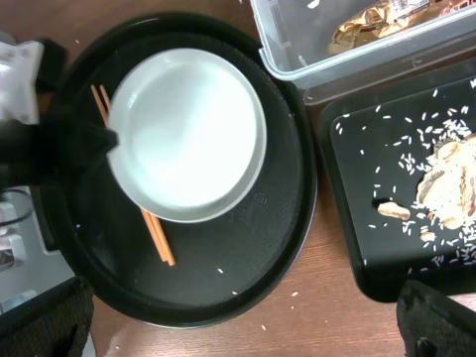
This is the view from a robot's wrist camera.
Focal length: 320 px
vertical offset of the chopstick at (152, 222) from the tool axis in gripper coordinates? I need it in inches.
down by 5.6 inches

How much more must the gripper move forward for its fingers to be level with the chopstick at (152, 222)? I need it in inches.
10.3 inches

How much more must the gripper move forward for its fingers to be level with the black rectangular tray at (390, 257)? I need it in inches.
7.3 inches

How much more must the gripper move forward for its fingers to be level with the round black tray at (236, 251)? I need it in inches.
8.9 inches

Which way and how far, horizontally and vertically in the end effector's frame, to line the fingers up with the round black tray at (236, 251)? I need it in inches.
left by 0.4 inches / down by 6.1 inches

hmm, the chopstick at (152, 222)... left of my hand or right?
left

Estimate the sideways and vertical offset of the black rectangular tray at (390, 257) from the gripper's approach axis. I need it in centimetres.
right by 14.4 centimetres / down by 13.2 centimetres

